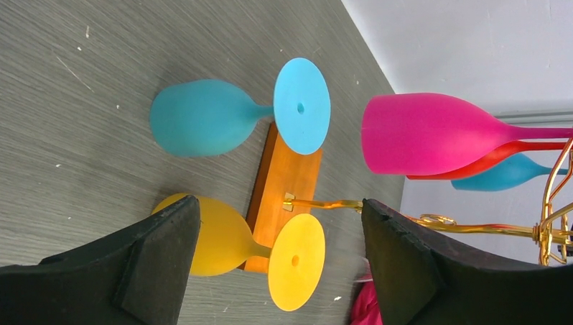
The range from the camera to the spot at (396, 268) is 103 mm.
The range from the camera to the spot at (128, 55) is 297 mm.
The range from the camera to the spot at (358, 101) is 685 mm.
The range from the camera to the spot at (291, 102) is 238 mm.
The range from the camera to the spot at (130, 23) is 297 mm.
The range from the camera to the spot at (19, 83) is 234 mm.
